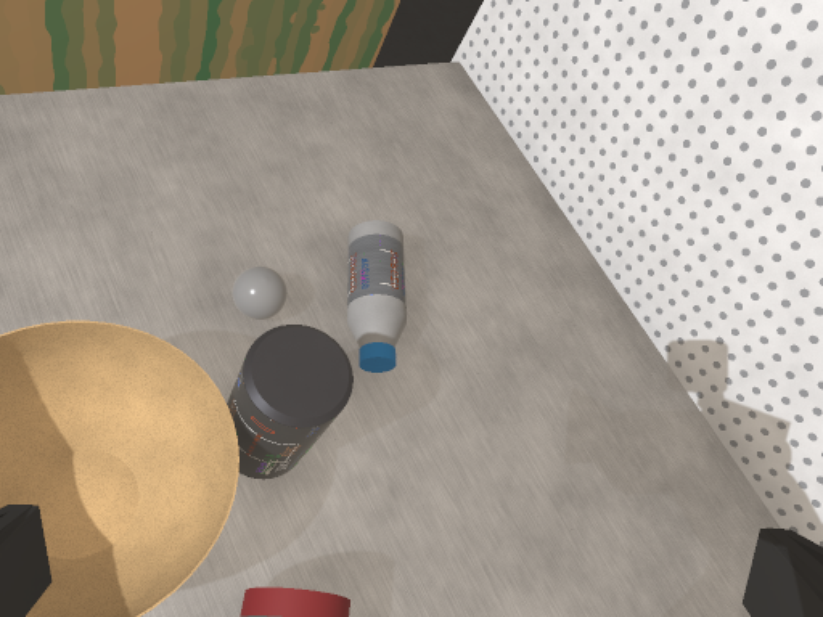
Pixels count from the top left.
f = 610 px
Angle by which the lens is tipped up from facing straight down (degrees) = 38
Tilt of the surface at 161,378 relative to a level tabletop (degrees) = 67
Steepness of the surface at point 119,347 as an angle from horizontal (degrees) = 76
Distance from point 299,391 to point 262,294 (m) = 0.139
